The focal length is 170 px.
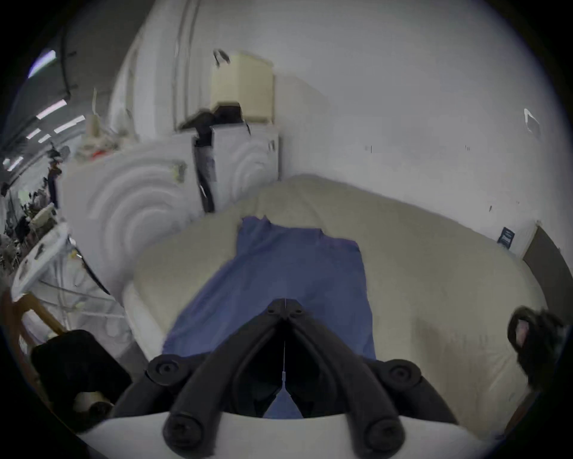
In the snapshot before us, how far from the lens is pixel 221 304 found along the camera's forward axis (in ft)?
1.026

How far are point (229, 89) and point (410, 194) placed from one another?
4.094 ft

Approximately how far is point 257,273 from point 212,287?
0.111 metres

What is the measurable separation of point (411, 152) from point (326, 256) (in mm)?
884

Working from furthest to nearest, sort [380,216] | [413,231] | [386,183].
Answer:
[386,183], [380,216], [413,231]

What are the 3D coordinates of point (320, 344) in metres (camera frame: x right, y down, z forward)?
(0.015, 0.050, 0.063)

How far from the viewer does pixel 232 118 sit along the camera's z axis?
0.701m

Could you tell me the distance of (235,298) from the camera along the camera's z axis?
328mm

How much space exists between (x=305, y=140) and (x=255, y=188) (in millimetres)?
506

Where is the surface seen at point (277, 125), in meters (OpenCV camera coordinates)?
(-0.072, -0.790, 1.116)

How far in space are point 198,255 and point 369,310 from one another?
1.480 ft

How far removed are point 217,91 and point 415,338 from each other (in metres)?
1.343

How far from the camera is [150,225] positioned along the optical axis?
0.482 m

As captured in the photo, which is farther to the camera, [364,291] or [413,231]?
[413,231]

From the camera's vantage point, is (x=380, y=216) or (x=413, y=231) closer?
(x=413, y=231)

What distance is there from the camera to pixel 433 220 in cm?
69.3

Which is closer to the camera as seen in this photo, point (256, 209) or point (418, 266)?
point (418, 266)

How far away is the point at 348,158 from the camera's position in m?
0.993

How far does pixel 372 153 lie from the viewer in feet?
2.940

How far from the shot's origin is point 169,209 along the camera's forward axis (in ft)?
1.764

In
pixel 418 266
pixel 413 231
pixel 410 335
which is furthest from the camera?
pixel 413 231

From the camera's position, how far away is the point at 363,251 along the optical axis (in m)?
0.464

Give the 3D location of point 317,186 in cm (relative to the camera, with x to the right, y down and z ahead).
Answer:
(17.3, -24.6, 93.1)
